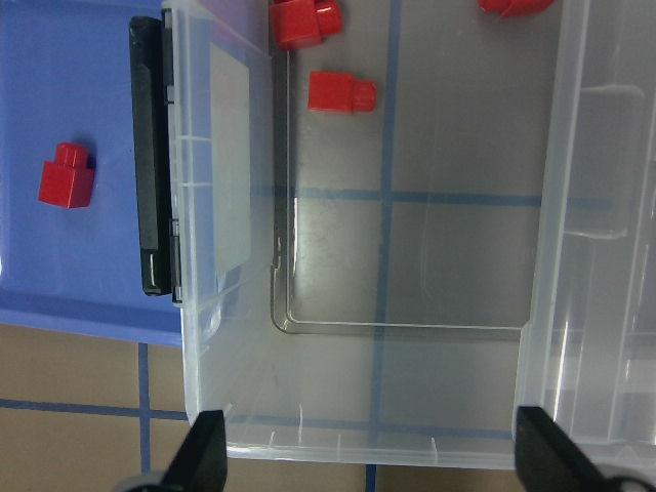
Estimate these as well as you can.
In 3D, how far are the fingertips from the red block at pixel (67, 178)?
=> Around 392 millimetres
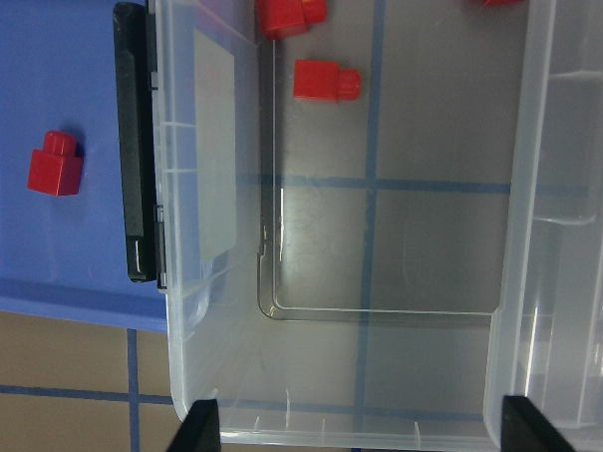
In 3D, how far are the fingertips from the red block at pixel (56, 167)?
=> Around 391 millimetres
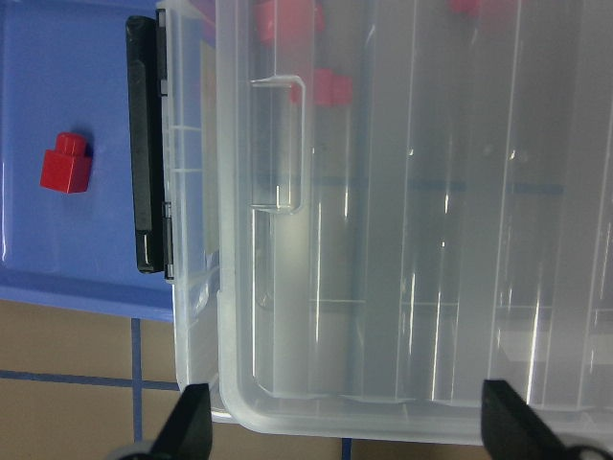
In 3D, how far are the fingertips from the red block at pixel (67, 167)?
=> Around 391 millimetres
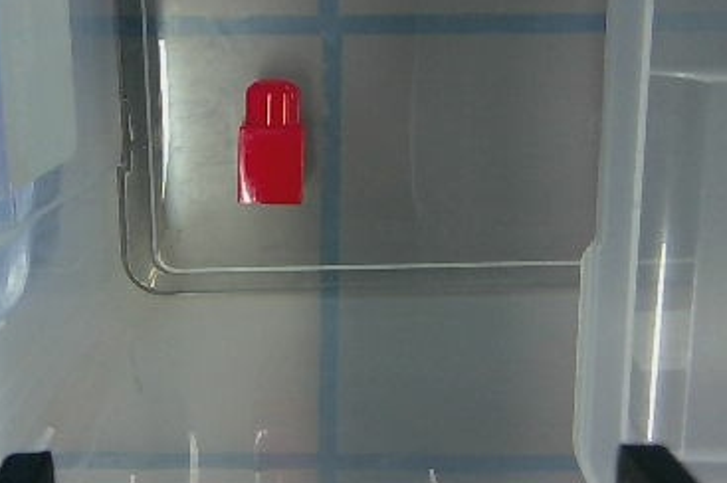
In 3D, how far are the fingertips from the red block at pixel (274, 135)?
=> Around 276 millimetres
